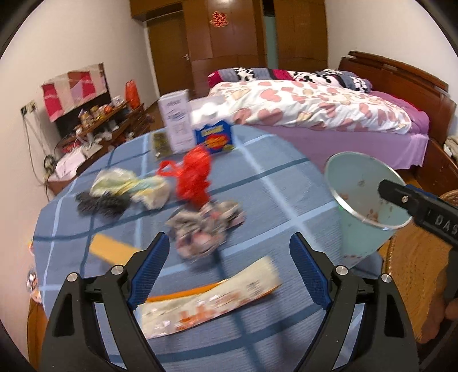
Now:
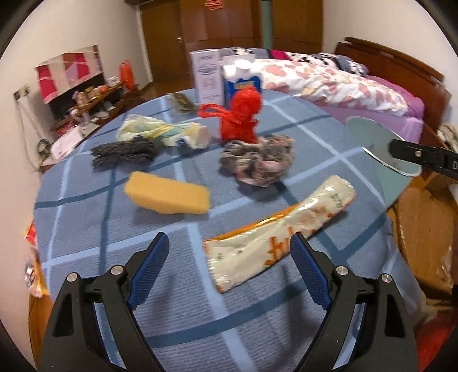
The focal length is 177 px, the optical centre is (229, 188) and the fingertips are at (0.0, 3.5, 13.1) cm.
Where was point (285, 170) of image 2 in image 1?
[220, 243]
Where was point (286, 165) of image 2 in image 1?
[222, 238]
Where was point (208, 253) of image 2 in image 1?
[141, 310]
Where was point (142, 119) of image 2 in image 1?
[111, 174]
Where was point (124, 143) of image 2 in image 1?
[97, 197]
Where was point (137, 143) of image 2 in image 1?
[107, 199]
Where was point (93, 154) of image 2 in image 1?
[77, 200]
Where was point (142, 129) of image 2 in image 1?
[112, 184]
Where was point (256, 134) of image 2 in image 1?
[210, 193]
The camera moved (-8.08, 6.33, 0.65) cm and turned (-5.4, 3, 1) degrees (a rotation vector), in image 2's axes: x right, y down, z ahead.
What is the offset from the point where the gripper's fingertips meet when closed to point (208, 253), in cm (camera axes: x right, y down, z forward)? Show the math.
In image 1: (141, 310)
Lens distortion: too large to triangulate
Estimated depth ~ 14.0 cm
Right of the camera ~ -1.7 cm
Down from the camera ~ 5.5 cm
Offset = (right, down, depth) - fingertips = (-1.7, 5.5, 14.0) - (0.0, 3.5, 13.1) = (-1.7, 2.0, 0.9) cm
Would the fingertips close on that exact spot? no
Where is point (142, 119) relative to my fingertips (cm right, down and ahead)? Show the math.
In image 1: (111, 174)
Lens distortion: too large to triangulate
Estimated depth ~ 23.5 cm
Right of the camera ~ -13.4 cm
Down from the camera ~ -10.7 cm
Offset = (right, down, depth) - fingertips = (-13.4, -10.7, 23.5) - (0.0, 3.5, 13.1) = (-13.4, -14.2, 10.4) cm
Would the fingertips close on that exact spot? no
